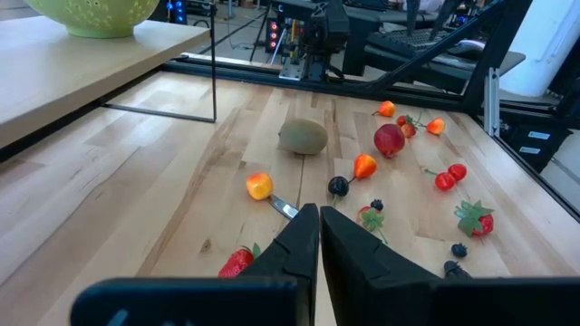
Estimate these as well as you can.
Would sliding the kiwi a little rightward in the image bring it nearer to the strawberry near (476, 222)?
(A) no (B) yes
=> B
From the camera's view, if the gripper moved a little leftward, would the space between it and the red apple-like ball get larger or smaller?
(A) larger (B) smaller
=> A
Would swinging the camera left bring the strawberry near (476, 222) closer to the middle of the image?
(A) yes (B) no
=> B
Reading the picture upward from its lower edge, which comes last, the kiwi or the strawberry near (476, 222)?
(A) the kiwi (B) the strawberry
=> A
